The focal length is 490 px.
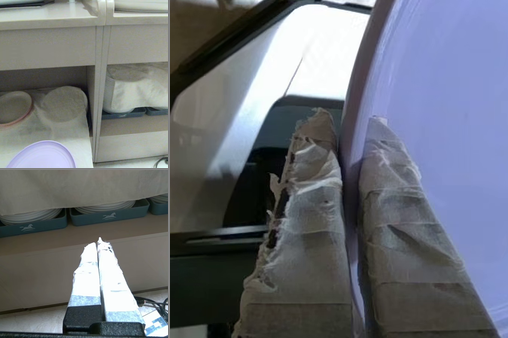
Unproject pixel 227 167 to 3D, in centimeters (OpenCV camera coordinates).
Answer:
(-10.5, -0.1, 45.4)

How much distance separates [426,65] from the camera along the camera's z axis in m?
0.15

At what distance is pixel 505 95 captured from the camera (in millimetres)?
176

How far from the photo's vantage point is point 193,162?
444mm

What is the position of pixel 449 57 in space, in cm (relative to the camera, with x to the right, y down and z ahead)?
(3.5, -3.6, 15.9)

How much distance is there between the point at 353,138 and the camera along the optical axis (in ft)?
0.41

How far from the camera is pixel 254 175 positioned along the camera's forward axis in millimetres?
475

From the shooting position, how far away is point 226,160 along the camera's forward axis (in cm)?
45.2

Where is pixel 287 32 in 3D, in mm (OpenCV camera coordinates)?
(-48, -124, 438)

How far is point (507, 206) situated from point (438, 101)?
59 millimetres

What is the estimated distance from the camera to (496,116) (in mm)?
178

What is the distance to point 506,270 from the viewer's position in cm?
20.4

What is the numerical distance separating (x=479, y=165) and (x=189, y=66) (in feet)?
1.09

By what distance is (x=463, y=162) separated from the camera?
178 millimetres
